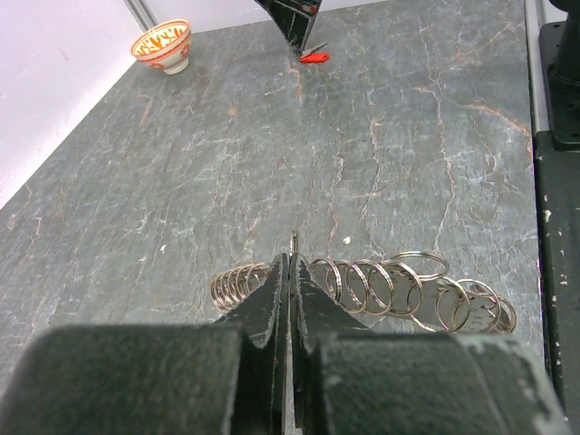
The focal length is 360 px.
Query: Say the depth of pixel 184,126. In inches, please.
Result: 20.7 inches.
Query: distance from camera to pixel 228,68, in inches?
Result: 23.3 inches.
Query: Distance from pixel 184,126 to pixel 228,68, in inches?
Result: 5.6 inches.
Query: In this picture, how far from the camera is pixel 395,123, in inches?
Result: 15.6 inches.
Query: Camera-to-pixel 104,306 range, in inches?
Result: 14.3 inches.
